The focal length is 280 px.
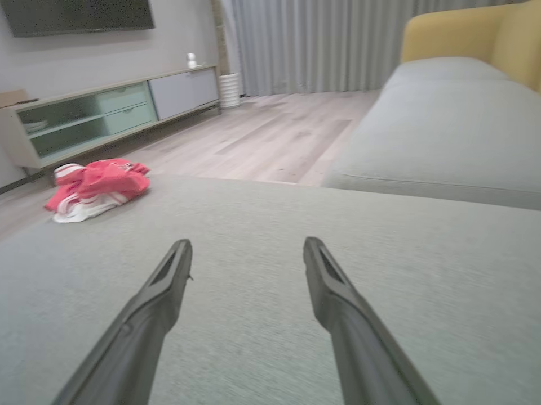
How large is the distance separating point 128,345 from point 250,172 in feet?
4.97

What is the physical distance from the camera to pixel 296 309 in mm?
231

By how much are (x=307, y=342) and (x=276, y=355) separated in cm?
2.5

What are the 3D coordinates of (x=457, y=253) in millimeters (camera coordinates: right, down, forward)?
(179, 49, 277)

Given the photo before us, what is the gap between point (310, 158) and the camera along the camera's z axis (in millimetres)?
1647

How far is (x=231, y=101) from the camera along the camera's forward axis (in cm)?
341.7

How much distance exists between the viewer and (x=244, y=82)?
4129 millimetres

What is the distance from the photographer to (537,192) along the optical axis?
0.47 meters

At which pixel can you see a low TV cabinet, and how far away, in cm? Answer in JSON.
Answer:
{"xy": [107, 115], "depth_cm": 196.0}

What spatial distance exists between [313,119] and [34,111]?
2.05 m

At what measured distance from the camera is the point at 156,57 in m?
2.67

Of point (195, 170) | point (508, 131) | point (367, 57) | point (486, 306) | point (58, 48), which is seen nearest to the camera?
point (486, 306)

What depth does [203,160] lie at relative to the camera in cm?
184.4

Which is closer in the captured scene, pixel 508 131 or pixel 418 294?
pixel 418 294

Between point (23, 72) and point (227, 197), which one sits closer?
point (227, 197)

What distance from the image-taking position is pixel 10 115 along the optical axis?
143.7cm

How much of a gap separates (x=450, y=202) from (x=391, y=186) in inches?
6.66

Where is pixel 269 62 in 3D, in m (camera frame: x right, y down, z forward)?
(-0.030, -1.867, 3.852)
